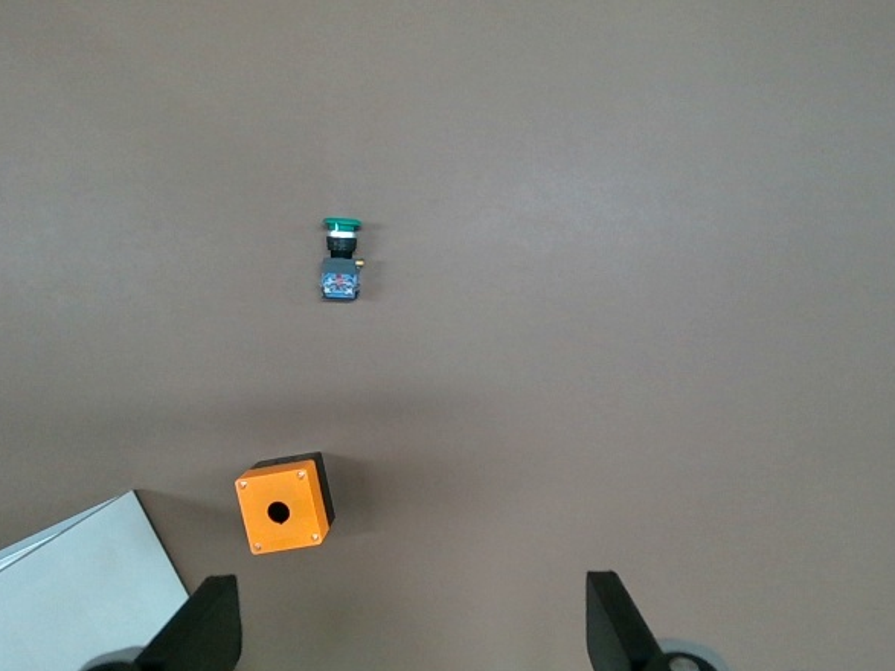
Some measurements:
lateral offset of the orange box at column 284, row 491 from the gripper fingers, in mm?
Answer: 147mm left
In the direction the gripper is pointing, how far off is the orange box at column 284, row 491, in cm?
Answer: ~39.7cm
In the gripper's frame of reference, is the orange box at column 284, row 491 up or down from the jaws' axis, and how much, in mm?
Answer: 106mm down
